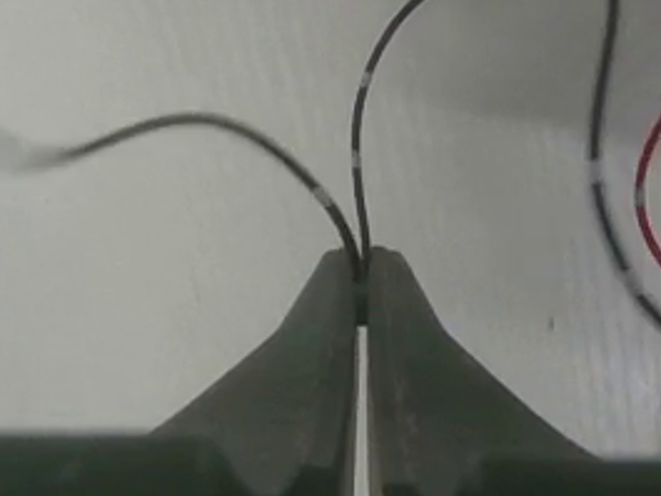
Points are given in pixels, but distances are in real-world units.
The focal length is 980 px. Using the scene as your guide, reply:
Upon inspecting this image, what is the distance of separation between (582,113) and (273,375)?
10.1 centimetres

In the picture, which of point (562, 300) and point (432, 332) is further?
point (562, 300)

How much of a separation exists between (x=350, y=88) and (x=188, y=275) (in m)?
0.071

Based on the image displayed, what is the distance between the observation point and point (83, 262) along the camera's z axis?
25.3 cm

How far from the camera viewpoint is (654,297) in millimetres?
190

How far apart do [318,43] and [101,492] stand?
0.550 ft

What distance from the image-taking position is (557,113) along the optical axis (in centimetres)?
17.9

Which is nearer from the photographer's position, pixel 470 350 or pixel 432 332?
pixel 432 332

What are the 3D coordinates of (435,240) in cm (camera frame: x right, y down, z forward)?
(2.2, -0.2, 20.6)

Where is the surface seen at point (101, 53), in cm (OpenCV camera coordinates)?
(-5.1, -4.4, 21.9)

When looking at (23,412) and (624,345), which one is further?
(23,412)

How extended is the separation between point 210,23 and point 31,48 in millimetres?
50

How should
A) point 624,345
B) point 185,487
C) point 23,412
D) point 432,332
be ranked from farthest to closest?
point 23,412 > point 624,345 > point 432,332 > point 185,487

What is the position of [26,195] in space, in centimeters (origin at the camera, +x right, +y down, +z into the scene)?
(-7.6, -1.4, 24.9)

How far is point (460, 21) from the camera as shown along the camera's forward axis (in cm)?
17.7

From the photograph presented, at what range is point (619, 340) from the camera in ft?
0.654

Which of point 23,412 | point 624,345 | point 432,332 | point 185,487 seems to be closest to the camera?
point 185,487

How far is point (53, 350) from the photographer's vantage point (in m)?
0.276

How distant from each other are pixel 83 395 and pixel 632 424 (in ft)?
0.492

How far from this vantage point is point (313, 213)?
0.218 m

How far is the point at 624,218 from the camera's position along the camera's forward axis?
18.4 centimetres

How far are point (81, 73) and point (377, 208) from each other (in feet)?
0.247

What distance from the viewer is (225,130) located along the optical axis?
0.216 meters
